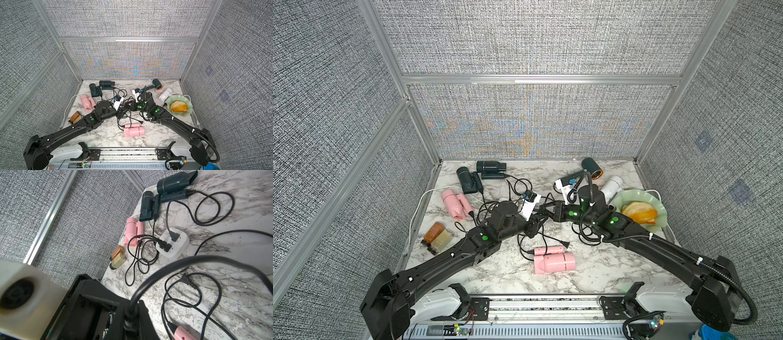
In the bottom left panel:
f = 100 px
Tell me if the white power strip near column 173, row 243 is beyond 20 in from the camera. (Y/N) N
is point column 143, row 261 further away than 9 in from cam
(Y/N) Y
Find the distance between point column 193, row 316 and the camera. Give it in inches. 10.0
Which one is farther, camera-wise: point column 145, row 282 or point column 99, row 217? point column 99, row 217
